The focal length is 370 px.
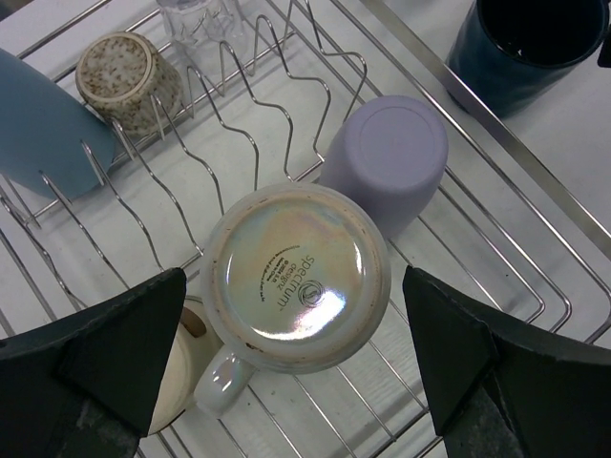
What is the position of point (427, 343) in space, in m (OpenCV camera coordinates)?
(0.038, 0.036, 0.121)

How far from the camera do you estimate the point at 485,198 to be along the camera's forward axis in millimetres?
316

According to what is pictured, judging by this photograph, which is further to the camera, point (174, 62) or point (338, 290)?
point (174, 62)

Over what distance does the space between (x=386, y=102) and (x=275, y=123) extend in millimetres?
162

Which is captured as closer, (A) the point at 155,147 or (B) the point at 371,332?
(B) the point at 371,332

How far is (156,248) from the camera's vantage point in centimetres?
31.4

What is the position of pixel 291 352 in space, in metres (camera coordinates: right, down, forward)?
(-0.008, 0.052, 0.159)

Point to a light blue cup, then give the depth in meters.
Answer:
(43, 124), 0.234 meters

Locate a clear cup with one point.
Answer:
[196,24]

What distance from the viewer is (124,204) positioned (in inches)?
12.53

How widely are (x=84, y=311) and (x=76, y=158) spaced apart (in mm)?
213

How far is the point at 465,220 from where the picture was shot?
313 millimetres

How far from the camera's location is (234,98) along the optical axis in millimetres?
337

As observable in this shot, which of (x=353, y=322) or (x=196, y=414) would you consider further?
(x=196, y=414)

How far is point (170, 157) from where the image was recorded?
328mm

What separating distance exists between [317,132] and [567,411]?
0.292 meters

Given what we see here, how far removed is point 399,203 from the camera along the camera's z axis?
0.192 m

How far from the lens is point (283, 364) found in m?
0.158

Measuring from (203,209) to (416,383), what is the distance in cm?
22.4

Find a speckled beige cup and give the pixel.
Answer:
(124, 76)

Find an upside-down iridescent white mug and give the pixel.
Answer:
(296, 277)

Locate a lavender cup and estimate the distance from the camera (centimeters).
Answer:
[388, 157], 18.4 centimeters
